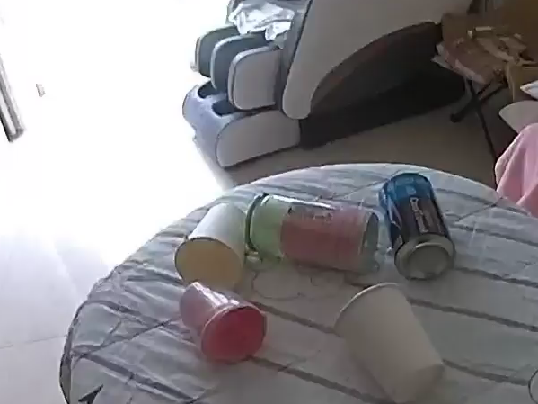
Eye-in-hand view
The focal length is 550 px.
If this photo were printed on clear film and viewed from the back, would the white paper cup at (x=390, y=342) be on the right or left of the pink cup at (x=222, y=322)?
Left.
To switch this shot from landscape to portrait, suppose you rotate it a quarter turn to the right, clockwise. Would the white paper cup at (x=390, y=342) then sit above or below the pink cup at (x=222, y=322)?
Below.
